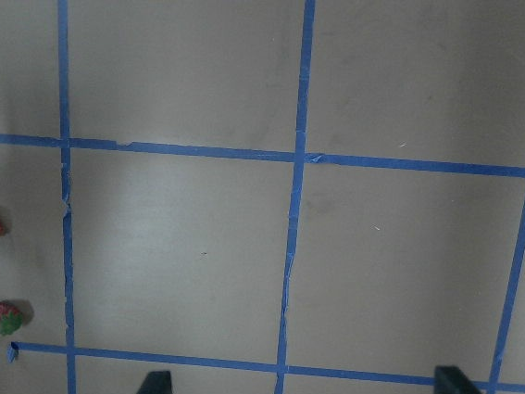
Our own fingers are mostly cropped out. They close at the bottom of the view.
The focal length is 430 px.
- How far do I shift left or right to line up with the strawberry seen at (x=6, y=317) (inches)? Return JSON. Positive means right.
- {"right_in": -11.9}
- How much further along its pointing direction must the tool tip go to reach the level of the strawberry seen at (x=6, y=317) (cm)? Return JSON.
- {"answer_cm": 29.9}
